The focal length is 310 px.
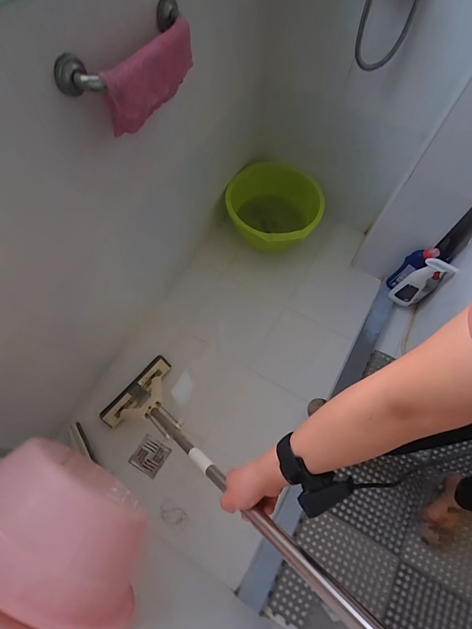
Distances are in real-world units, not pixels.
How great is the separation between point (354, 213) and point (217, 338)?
85.8 centimetres

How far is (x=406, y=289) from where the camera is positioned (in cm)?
121.7

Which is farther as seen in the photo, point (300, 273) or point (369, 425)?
point (300, 273)

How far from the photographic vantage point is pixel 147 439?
1111 millimetres

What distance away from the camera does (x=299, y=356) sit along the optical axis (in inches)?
47.65

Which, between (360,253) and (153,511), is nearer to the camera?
(153,511)

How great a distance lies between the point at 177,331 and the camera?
1.281 m

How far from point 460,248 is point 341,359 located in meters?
0.605

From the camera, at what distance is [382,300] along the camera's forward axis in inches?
51.32

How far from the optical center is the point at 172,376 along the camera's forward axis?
1.337 meters

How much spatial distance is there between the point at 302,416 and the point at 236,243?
2.630 ft

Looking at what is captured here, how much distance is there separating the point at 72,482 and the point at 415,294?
1.245m

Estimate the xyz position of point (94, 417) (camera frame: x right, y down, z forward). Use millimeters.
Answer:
(-505, 366, 1121)

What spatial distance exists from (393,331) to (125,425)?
1091 mm

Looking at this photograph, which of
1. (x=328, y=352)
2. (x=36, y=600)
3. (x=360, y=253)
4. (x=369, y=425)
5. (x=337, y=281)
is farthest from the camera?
(x=337, y=281)

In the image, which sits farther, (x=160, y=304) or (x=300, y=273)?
(x=300, y=273)

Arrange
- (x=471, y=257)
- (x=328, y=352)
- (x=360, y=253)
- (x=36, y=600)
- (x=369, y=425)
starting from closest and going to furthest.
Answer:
(x=369, y=425)
(x=36, y=600)
(x=471, y=257)
(x=328, y=352)
(x=360, y=253)

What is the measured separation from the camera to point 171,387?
1.345 metres

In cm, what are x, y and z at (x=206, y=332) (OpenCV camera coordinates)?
(-12.4, 7.7, 131.6)

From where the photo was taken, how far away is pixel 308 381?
47.40 inches

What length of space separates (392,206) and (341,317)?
0.618 m

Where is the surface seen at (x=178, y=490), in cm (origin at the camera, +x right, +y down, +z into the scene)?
(-19.2, 59.3, 105.6)

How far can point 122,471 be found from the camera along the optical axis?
105.1 cm
